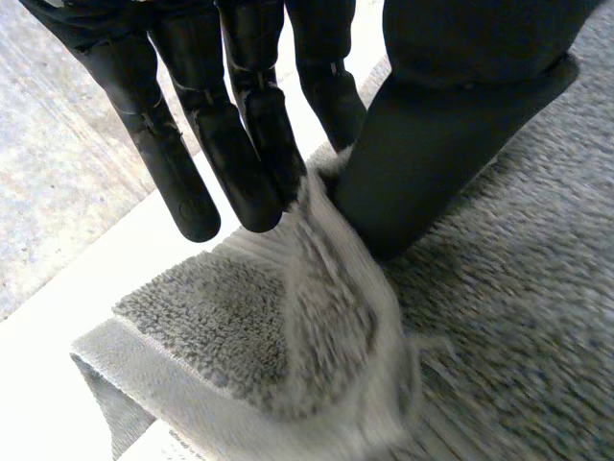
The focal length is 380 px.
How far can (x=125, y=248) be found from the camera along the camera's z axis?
468mm

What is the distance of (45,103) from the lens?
18.53 inches

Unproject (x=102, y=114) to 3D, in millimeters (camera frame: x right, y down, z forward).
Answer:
(-281, -162, 510)

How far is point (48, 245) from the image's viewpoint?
485 mm

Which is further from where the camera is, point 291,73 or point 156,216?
point 291,73

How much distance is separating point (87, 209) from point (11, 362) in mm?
208

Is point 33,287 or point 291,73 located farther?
point 291,73

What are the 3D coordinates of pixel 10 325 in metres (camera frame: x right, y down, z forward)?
(-0.349, 0.107, 0.437)

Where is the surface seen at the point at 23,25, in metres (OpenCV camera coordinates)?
(-0.344, -0.252, 0.452)

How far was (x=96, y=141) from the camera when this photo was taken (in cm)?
50.9

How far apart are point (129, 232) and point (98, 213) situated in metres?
0.07

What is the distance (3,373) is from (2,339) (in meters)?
0.06

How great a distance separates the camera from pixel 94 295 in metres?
0.42

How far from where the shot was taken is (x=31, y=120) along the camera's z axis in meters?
0.46

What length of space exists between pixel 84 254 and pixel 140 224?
0.282 feet

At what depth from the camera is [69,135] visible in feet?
1.60

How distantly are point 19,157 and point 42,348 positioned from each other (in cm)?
24.1

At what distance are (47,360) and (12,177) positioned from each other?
0.24m

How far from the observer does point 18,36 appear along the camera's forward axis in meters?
0.45

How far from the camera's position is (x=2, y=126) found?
44.7 centimetres
